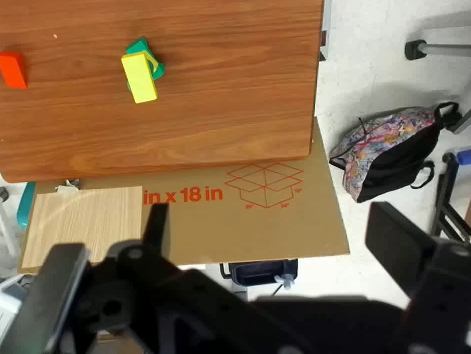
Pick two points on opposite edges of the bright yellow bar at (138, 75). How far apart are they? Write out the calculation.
True size ≈ 5.8 cm
Edges: (133, 54), (145, 101)
Size in the image = √((145 - 133)² + (101 - 54)²) = 49 px
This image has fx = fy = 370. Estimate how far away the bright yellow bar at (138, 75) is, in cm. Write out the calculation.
Depth = focal length × true size / size in the image = 370 × 5.8 / 49 = 43.8 cm
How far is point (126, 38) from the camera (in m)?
0.557
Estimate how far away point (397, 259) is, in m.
0.138
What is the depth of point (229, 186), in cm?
70.3
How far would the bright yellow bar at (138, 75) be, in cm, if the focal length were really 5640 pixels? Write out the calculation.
Depth = focal length × true size / size in the image = 5640 × 5.8 / 49 = 667.6 cm
